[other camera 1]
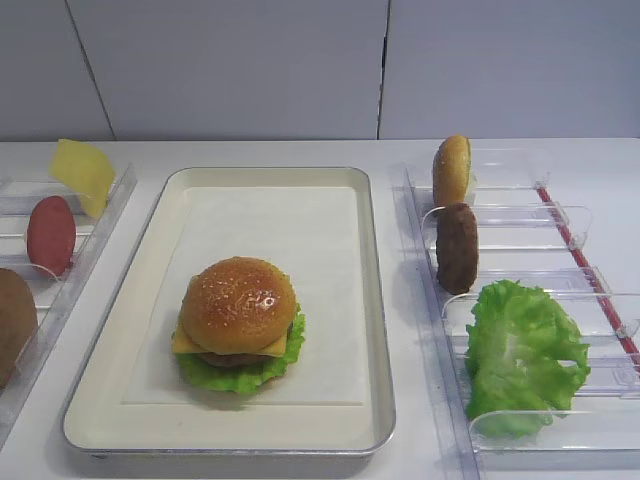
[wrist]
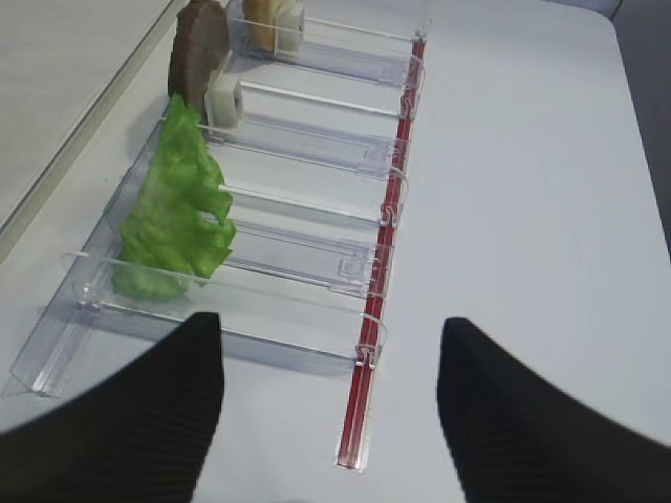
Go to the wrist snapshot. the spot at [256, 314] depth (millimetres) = 313
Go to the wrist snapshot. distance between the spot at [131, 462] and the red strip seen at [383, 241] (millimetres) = 290
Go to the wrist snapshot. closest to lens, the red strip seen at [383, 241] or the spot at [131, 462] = spot at [131, 462]
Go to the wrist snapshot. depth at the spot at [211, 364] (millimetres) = 110
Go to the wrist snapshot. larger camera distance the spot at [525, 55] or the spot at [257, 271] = spot at [525, 55]
